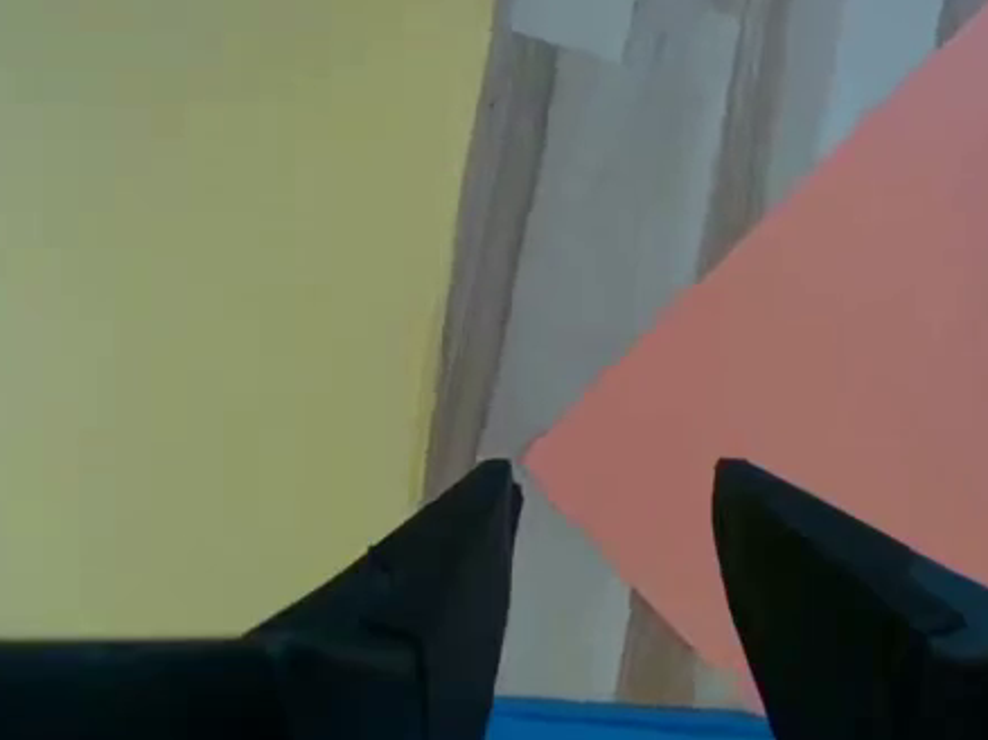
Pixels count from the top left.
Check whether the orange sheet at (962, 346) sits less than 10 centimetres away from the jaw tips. no
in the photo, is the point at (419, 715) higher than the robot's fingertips no
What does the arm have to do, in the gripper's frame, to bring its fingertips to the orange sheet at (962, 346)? right 17.3 centimetres, down 4.6 centimetres and forward 21.6 centimetres
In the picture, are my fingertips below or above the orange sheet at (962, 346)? below
